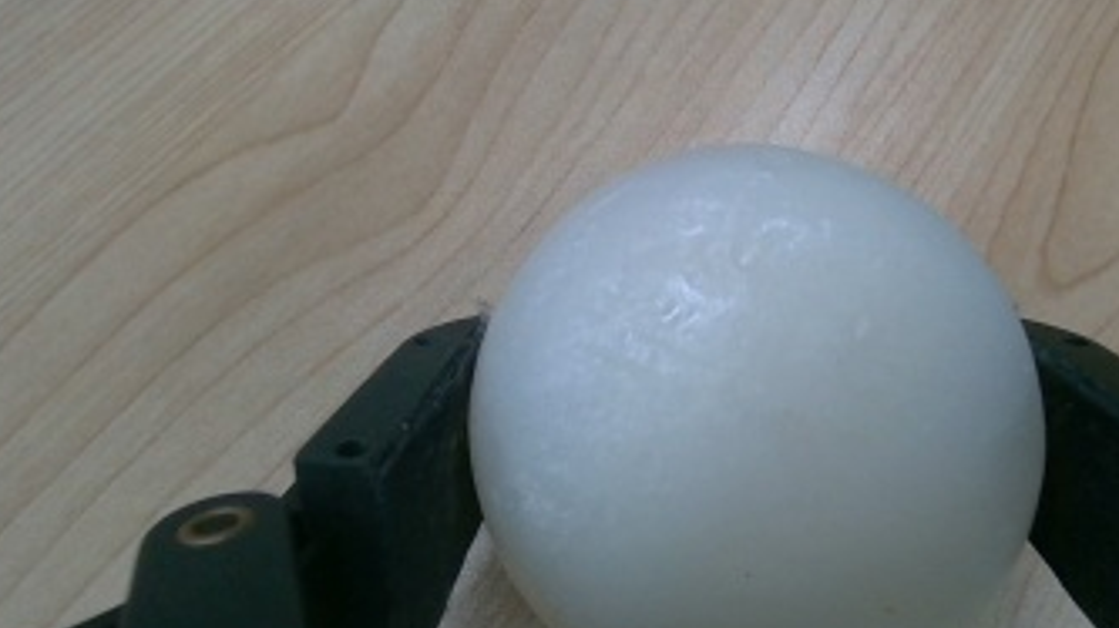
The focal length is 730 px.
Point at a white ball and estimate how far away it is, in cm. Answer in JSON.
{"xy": [757, 411], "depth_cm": 6.6}
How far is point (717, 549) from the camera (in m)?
0.065
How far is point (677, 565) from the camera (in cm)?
6.6
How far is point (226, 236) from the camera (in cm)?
12.1
